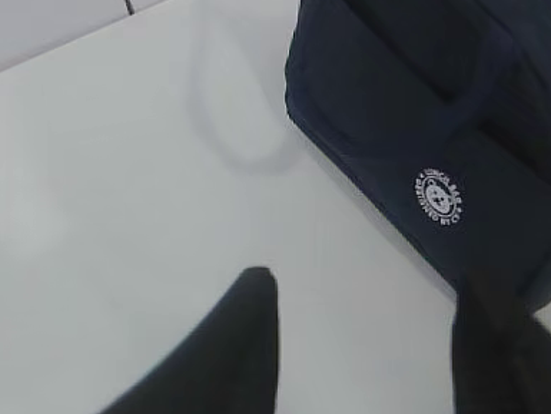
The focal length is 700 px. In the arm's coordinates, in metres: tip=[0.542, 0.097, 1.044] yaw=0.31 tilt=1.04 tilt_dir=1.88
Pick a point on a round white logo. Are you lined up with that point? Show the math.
Round white logo: at (435, 192)
Spot straight below the gripper: below the image
Gap right in the image ≈ 0.043 m
Gap up in the image ≈ 0.170 m
Image right, in the arm's axes = (cos(yaw), sin(yaw)) = (cos(0.31), sin(0.31)) = (0.952, 0.305)
Image up, in the arm's axes = (-sin(yaw), cos(yaw)) = (-0.305, 0.952)
Move = gap right · image right + gap up · image up = 0.043 · (0.952, 0.305) + 0.170 · (-0.305, 0.952) = (-0.011, 0.175) m
Goal = tip + move = (0.542, 0.097) + (-0.011, 0.175) = (0.531, 0.272) m
Length of the move = √((-0.011)² + 0.175²) = 0.175 m
Lined up (within 0.02 m)? 0.175 ≥ 0.02, so no
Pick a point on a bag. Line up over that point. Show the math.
Bag: at (493, 52)
Spot straight below the gripper: below the image
Gap right in the image ≈ 0.060 m
Gap up in the image ≈ 0.185 m
Image right, in the arm's axes = (cos(yaw), sin(yaw)) = (cos(0.31), sin(0.31)) = (0.952, 0.305)
Image up, in the arm's axes = (-sin(yaw), cos(yaw)) = (-0.305, 0.952)
Move = gap right · image right + gap up · image up = 0.060 · (0.952, 0.305) + 0.185 · (-0.305, 0.952) = (0.001, 0.194) m
Goal = tip + move = (0.542, 0.097) + (0.001, 0.194) = (0.543, 0.291) m
Length of the move = √(0.001² + 0.194²) = 0.194 m
Already lined up (within 0.02 m)? 0.194 ≥ 0.02, so no
